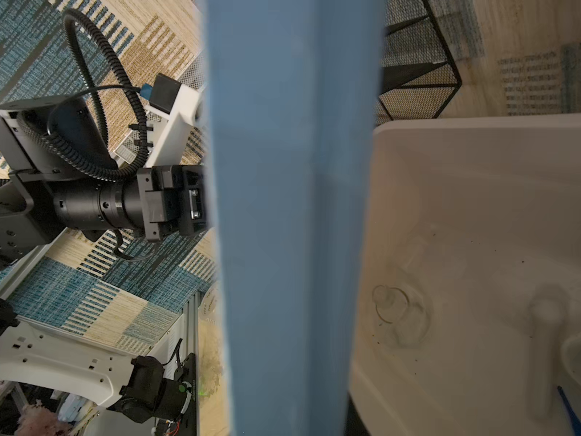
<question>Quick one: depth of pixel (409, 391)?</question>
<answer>I'd estimate 11.0 inches.</answer>
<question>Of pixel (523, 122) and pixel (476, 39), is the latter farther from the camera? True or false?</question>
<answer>True</answer>
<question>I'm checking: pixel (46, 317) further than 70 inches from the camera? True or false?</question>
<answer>False</answer>
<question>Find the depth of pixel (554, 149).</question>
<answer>The depth is 6.7 inches.</answer>
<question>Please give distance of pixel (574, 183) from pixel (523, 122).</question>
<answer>Straight line: 2.3 inches.</answer>
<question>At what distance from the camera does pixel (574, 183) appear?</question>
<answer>About 6.9 inches from the camera.</answer>
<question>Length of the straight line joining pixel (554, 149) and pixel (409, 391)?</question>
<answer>I get 10.4 inches.</answer>
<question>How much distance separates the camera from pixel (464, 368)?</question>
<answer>Pixel (464, 368) sits about 10.1 inches away.</answer>
